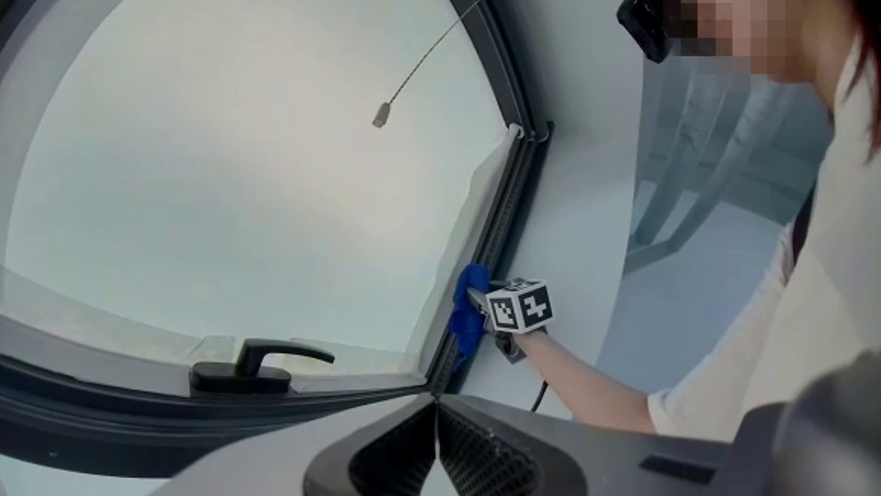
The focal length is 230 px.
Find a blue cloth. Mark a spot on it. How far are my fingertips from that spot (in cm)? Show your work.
Where the fingertips would meet: at (448, 385), depth ≈ 11.0 cm
Blue cloth: at (464, 319), depth ≈ 48.7 cm
Ahead = object depth - fingertip depth = 48.7 - 11.0 = 37.7 cm
Right of the fingertips ≈ 6.0 cm
Down from the fingertips ≈ 3.0 cm
Distance = √(ahead² + right² + down²) = √(37.7² + 6.0² + 3.0²) = 38.3 cm
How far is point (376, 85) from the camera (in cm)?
25.5
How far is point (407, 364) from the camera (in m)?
0.501
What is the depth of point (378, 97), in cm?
26.5
